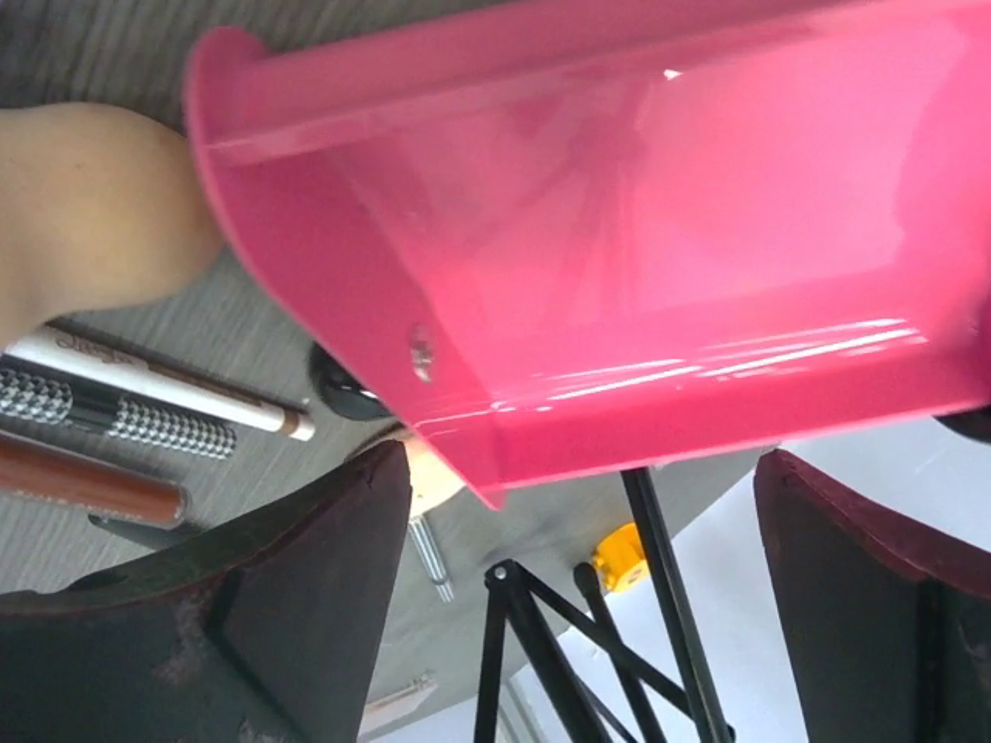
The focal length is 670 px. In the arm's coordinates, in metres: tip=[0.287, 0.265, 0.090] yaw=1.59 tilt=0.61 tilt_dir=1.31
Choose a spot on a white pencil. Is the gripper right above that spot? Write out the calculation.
White pencil: pixel (53, 349)
Where the gripper would land: (444, 274)
Offset right in the image ≈ -0.084 m
Offset up in the image ≈ 0.020 m (measured in the arm's xy plane; from this camera angle, the point appears below the landing spot)
Image right, in the arm's axes = (cos(yaw), sin(yaw)) = (cos(1.59), sin(1.59)) = (-0.019, 1.000)
Image up, in the arm's axes = (-sin(yaw), cos(yaw)) = (-1.000, -0.019)
Move = offset right × image right + offset up × image up = -0.084 × (-0.019, 1.000) + 0.020 × (-1.000, -0.019) = (-0.018, -0.084) m
Goal = tip + move = (0.287, 0.265) + (-0.018, -0.084) = (0.269, 0.181) m
Length of the move = √((-0.018)² + (-0.084)²) = 0.086 m
Lined up (within 0.02 m)? 0.086 ≥ 0.02, so no
